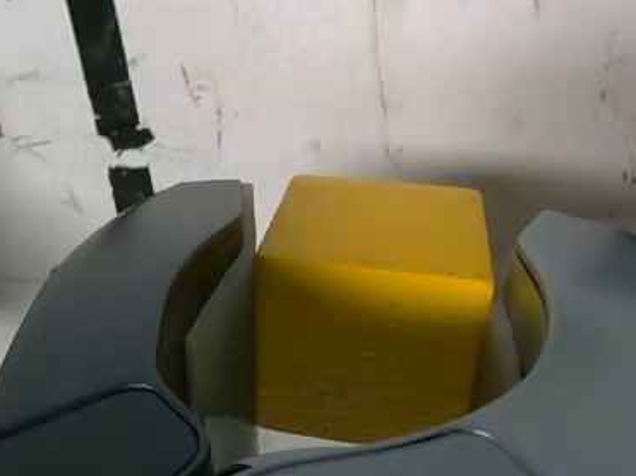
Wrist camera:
[INFO] depth of the spot at (371, 79): 215 millimeters.
[INFO] distance from camera to the spot at (2, 189): 276 millimeters.
[INFO] the spot at (570, 41) depth estimate: 196 millimeters.
[INFO] the spot at (616, 166) camera range: 207 millimeters.
[INFO] camera range gap the spot at (26, 2) over the spot at (28, 427): 167 millimeters.
[INFO] depth reading for the spot at (582, 172): 210 millimeters.
